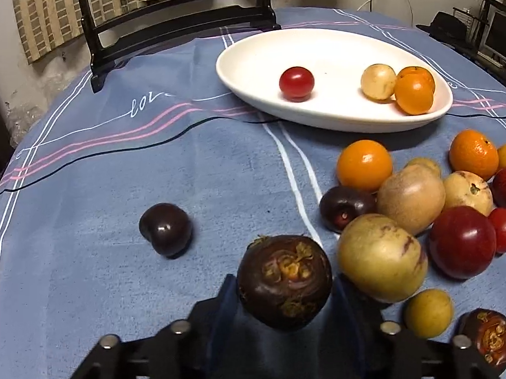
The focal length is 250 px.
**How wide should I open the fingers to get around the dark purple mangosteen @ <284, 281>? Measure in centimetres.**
4.2 centimetres

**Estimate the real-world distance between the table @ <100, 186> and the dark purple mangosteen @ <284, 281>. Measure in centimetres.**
16.7 centimetres

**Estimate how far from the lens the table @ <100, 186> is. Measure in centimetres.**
16.1 centimetres

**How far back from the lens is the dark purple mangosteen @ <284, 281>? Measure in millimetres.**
101 millimetres

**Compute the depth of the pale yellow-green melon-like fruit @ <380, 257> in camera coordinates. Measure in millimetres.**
91 millimetres

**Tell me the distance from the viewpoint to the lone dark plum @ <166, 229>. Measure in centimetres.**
12.2 centimetres

